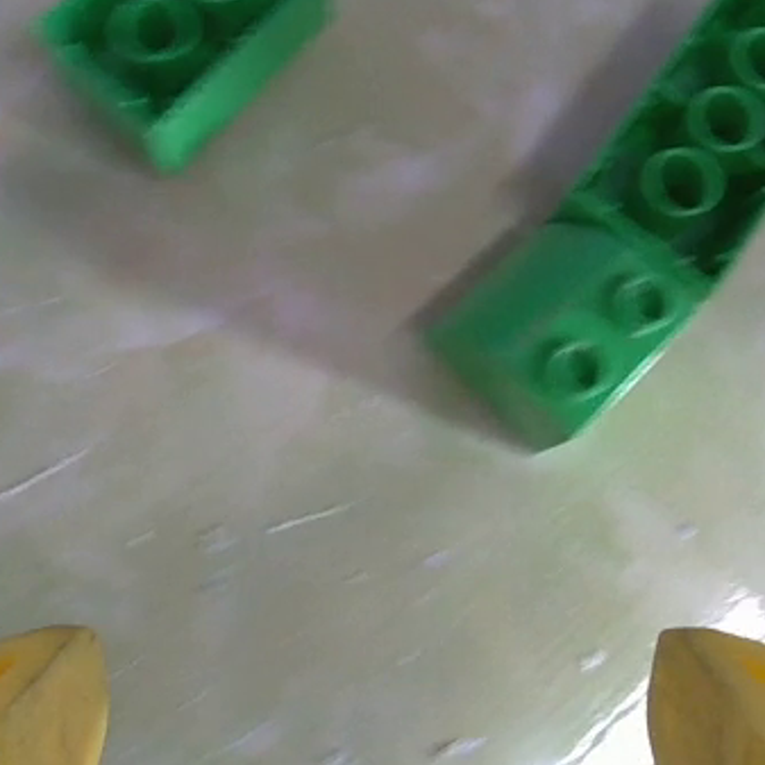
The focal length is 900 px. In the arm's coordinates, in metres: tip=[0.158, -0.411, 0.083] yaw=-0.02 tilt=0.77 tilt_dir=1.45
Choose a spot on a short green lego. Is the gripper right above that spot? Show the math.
Short green lego: at (185, 17)
Spot straight below the gripper: (341, 599)
Error right in the image ≈ -0.032 m
Error up in the image ≈ 0.102 m
Image right, in the arm's axes = (cos(yaw), sin(yaw)) = (cos(-0.02), sin(-0.02)) = (1.000, -0.020)
Image up, in the arm's axes = (-sin(yaw), cos(yaw)) = (0.020, 1.000)
Move = error right · image right + error up · image up = -0.032 · (1.000, -0.020) + 0.102 · (0.020, 1.000) = (-0.030, 0.103) m
New position = tip + move = (0.158, -0.411) + (-0.030, 0.103) = (0.128, -0.308) m
Distance to move = √((-0.030)² + 0.103²) = 0.107 m
Lined up (within 0.02 m)? 0.107 ≥ 0.02, so no
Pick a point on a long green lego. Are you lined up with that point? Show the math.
Long green lego: at (661, 203)
Spot straight below the gripper: (341, 599)
Error right in the image ≈ 0.056 m
Error up in the image ≈ 0.070 m
Image right, in the arm's axes = (cos(yaw), sin(yaw)) = (cos(-0.02), sin(-0.02)) = (1.000, -0.020)
Image up, in the arm's axes = (-sin(yaw), cos(yaw)) = (0.020, 1.000)
Move = error right · image right + error up · image up = 0.056 · (1.000, -0.020) + 0.070 · (0.020, 1.000) = (0.057, 0.069) m
New position = tip + move = (0.158, -0.411) + (0.057, 0.069) = (0.215, -0.342) m
Distance to move = √(0.057² + 0.069²) = 0.089 m
Lined up (within 0.02 m)? 0.089 ≥ 0.02, so no
